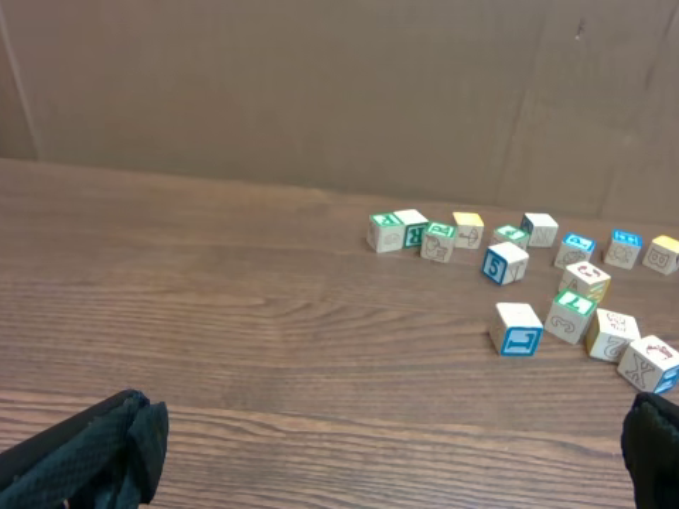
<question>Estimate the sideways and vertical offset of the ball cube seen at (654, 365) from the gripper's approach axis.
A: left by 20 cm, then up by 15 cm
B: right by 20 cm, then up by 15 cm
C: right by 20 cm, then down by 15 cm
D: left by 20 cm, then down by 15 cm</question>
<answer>C</answer>
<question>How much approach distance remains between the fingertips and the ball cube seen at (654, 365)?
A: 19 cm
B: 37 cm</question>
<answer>A</answer>
